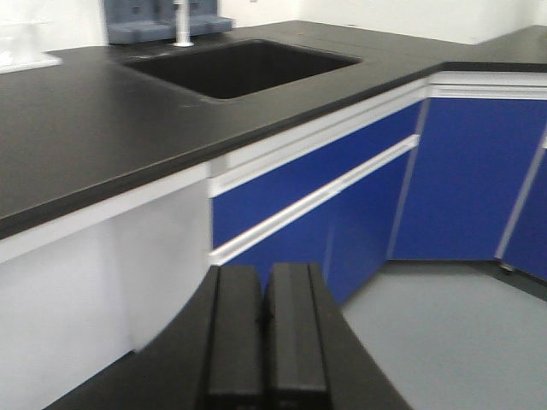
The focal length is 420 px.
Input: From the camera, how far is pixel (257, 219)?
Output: Its depth is about 78.0 centimeters.
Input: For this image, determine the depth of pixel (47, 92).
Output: Maybe 77.2 centimeters.
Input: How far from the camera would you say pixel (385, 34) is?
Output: It's roughly 146.1 centimeters from the lens.
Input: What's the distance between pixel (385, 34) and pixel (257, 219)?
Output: It comes to 98.5 centimeters.
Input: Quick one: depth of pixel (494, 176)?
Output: About 133.3 centimeters.
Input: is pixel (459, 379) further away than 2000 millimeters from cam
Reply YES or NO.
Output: NO
